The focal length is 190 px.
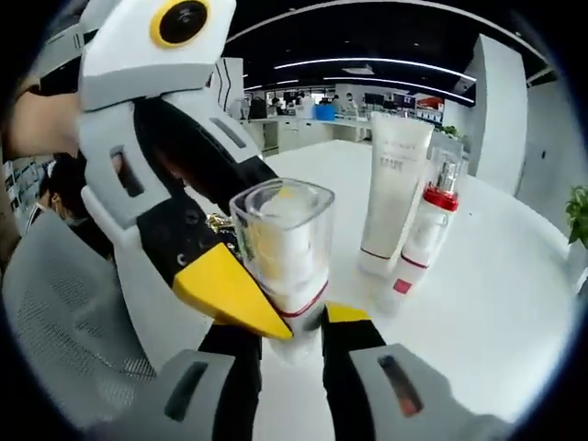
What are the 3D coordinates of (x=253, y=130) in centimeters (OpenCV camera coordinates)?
(-74.7, -167.6, 329.4)

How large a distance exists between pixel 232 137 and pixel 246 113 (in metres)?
3.80

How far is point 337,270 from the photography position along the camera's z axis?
0.771 feet

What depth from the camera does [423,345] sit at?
132mm

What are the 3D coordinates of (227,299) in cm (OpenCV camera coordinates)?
(-2.0, 2.5, 5.4)

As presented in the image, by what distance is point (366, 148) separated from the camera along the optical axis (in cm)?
87.8

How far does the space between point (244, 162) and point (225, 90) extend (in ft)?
15.22

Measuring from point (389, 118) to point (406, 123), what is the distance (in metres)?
0.02

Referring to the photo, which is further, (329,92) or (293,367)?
(329,92)

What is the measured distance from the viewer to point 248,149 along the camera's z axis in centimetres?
9.5

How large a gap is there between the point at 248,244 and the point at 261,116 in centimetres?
370.4

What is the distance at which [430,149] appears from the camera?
0.440 ft

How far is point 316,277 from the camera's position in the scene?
2.55 inches

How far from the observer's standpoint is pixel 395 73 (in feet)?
11.44

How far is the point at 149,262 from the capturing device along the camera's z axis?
243 millimetres

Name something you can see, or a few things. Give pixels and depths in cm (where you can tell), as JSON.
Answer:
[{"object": "clear cap", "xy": [280, 253]}, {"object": "red-collared pump bottle", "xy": [427, 231], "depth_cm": 12.1}, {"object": "white table", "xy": [496, 275]}, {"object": "white tube", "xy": [390, 187], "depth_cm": 16.8}]

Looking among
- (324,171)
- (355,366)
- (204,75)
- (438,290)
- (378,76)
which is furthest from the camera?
(378,76)

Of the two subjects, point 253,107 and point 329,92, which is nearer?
point 253,107
